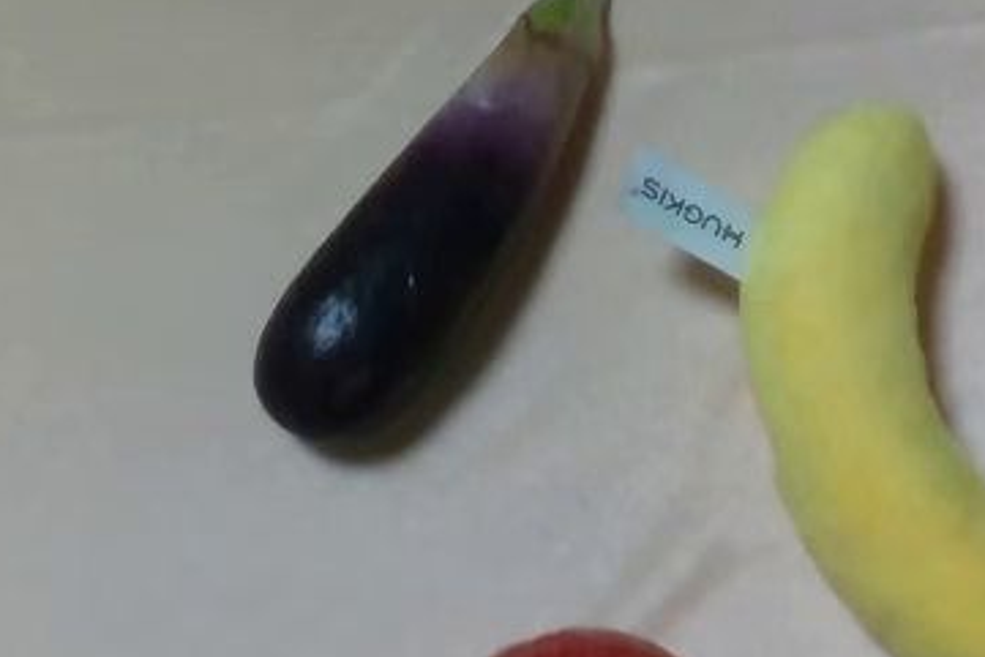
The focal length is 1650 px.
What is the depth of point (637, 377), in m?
0.431
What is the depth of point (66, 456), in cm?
43.9
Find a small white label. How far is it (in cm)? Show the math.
Location: (688, 214)
Opposite edges: (629, 178), (748, 247)
Apparent size = √((748 − 629)² + (247 − 178)²) = 138 px
Real size ≈ 3.4 cm
Distance = focal length × real size / apparent size = 1650 × 3.4 / 138 = 40.7 cm
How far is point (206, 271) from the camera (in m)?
0.458
